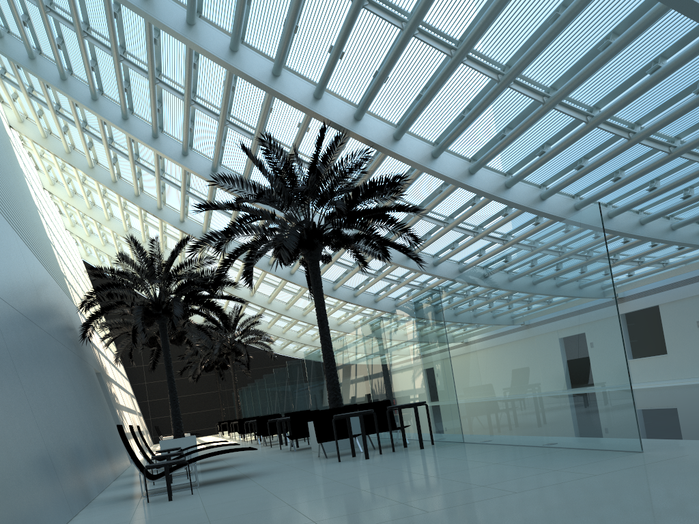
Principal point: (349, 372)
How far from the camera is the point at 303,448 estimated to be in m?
14.3

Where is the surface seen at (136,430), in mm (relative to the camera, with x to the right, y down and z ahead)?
(-9838, 2684, 27448)

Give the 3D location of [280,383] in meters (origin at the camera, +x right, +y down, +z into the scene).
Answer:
(-2.70, 0.41, 23.44)

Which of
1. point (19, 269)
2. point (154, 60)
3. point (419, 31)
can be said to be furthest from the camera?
point (154, 60)

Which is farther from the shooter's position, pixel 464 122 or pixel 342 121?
pixel 342 121

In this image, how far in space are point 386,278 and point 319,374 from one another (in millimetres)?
6399

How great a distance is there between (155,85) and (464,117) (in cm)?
810

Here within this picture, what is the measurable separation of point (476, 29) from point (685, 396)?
869cm

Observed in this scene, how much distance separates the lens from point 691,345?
19.4 metres

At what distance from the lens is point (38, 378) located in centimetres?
913

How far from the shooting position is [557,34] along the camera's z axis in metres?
9.18

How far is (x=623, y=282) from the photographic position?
68.1 ft

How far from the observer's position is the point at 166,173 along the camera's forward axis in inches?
817

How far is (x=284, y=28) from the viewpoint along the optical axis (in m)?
11.1

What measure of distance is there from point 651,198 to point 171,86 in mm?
11829

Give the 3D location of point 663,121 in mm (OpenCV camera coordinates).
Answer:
(5578, -4466, 10560)

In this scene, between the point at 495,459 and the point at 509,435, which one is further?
the point at 509,435

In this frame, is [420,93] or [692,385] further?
[692,385]

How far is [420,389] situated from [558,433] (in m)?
4.08

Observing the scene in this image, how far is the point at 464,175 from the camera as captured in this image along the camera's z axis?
13563 millimetres

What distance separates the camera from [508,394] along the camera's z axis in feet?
27.5

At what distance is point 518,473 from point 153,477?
582 cm

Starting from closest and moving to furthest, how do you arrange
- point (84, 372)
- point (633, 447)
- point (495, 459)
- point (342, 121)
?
point (633, 447), point (495, 459), point (342, 121), point (84, 372)
